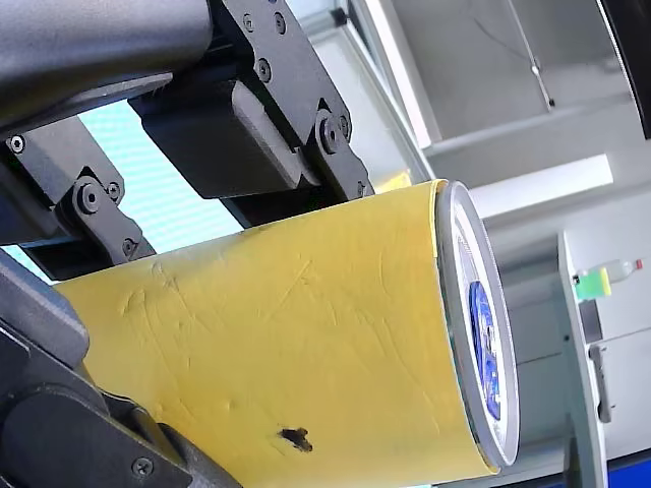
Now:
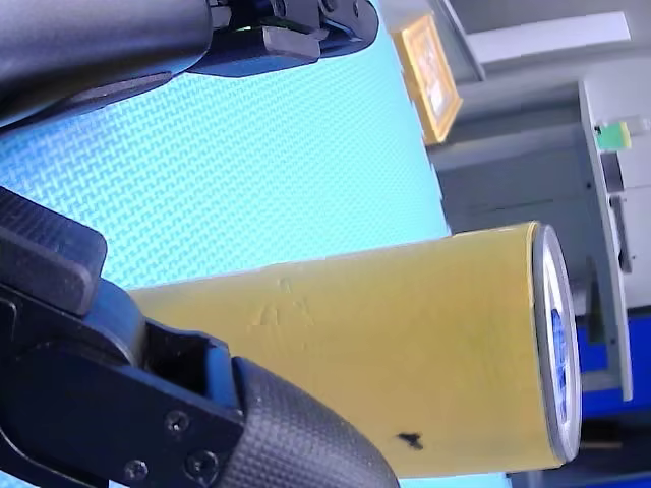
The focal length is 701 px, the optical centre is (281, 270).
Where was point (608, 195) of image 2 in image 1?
[587, 346]
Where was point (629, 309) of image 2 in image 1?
[609, 460]
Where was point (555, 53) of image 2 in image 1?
[536, 207]
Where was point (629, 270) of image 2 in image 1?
[608, 419]
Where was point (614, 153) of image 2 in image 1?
[593, 301]
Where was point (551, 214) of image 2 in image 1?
[529, 373]
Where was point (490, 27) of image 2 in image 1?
[470, 185]
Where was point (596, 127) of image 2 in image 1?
[575, 277]
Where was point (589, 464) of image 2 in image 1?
out of view
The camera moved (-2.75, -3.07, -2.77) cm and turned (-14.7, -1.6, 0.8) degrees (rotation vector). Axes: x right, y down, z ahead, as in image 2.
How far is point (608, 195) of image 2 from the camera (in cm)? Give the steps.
In image 1: (587, 346)
Lens distortion: too large to triangulate
Estimated depth: about 156.8 cm
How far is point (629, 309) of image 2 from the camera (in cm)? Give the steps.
In image 1: (609, 460)
Lens distortion: too large to triangulate
Estimated depth: about 232.0 cm
